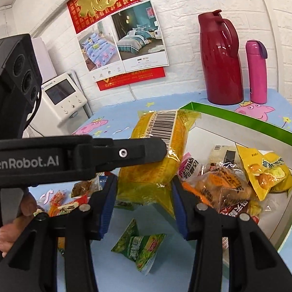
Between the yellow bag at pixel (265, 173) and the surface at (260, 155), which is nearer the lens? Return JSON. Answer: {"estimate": "yellow bag at pixel (265, 173)"}
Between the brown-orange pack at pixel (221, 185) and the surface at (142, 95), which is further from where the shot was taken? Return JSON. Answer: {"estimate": "surface at (142, 95)"}
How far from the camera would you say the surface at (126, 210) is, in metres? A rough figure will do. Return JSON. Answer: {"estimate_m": 0.23}
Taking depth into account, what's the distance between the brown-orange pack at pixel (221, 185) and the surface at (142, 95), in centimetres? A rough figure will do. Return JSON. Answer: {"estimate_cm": 59}
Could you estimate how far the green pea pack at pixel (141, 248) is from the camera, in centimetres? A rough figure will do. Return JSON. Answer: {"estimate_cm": 14}
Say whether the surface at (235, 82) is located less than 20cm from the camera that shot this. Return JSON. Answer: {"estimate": false}
